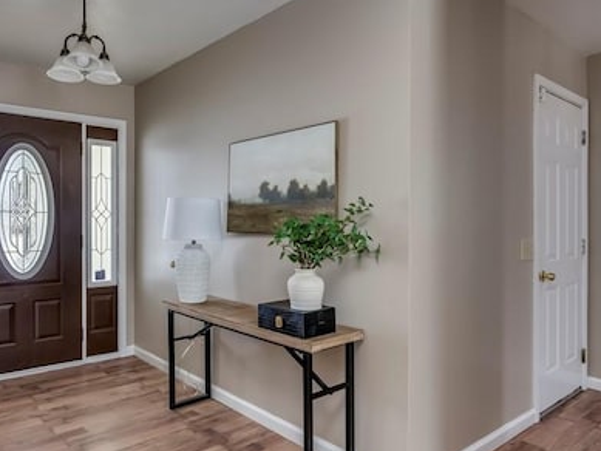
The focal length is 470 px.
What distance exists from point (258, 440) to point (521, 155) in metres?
2.26

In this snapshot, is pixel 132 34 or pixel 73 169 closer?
pixel 132 34

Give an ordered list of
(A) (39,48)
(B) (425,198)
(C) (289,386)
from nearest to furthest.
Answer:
(B) (425,198) → (C) (289,386) → (A) (39,48)

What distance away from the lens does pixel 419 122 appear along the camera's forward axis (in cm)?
224

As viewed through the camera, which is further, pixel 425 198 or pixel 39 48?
pixel 39 48

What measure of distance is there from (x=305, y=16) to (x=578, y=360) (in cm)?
306

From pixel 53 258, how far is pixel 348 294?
102 inches

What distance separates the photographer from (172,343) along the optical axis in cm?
304

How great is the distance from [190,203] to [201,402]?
1.38 metres

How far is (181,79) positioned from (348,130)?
177 cm

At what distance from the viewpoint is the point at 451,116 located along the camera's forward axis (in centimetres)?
244

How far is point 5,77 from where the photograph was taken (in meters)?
3.42

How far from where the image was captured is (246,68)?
9.88 feet

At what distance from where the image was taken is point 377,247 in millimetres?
2285

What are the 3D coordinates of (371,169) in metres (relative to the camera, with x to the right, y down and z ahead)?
(0.32, -0.27, 2.32)

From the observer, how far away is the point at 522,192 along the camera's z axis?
9.88 feet

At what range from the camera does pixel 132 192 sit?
4123mm

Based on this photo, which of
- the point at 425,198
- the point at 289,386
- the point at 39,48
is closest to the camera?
the point at 425,198

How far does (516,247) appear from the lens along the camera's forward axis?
2.96 m

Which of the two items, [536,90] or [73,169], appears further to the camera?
[73,169]

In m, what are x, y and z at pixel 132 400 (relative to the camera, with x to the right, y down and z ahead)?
(-1.17, 1.22, 3.11)

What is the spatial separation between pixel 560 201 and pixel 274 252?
1.99 m

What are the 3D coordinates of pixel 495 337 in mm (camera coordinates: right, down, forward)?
(1048, 618, 2768)
